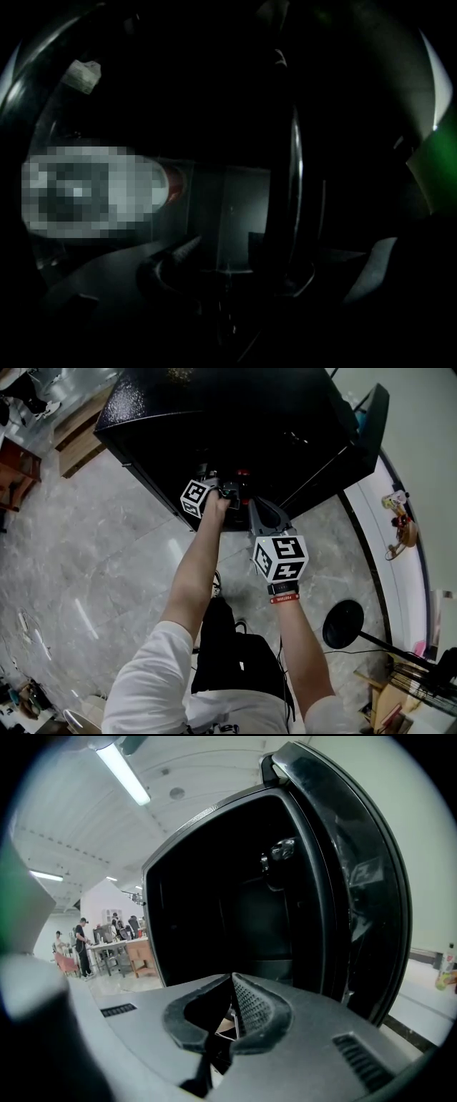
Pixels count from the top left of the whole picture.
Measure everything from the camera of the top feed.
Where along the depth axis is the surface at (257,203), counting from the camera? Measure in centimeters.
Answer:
26.9
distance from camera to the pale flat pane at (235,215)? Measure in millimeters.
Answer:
263
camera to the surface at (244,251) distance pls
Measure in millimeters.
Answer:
255
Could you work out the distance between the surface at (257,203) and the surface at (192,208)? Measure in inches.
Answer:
6.4
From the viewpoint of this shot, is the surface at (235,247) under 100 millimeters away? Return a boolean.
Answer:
false
